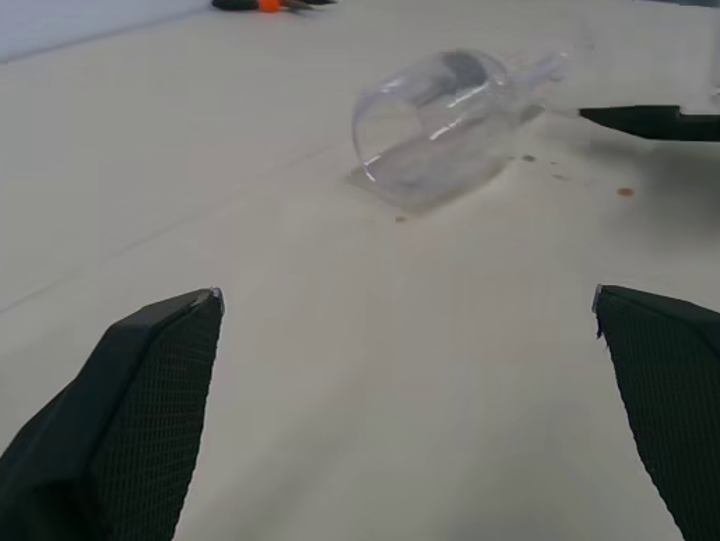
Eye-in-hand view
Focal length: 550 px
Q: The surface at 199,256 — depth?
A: 0.262 meters
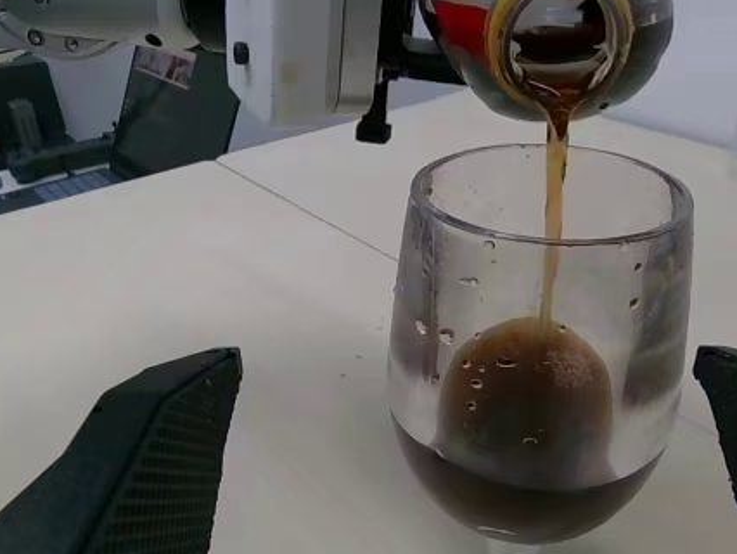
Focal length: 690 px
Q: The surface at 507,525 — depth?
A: 0.153 meters
